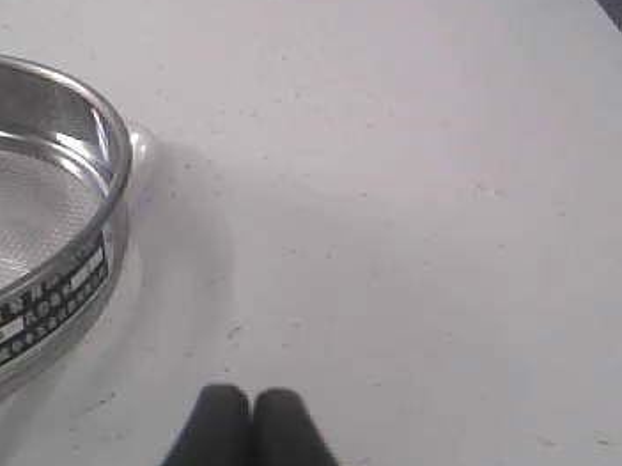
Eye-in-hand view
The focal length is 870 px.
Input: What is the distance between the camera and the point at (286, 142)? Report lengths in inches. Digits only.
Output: 18.4
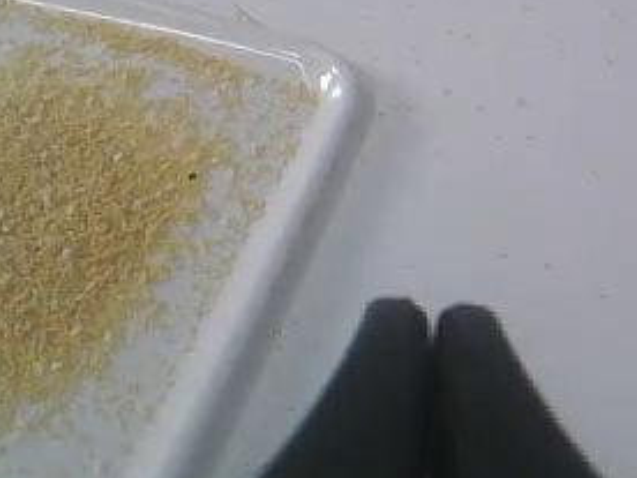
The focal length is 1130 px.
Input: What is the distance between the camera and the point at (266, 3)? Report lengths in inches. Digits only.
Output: 20.0
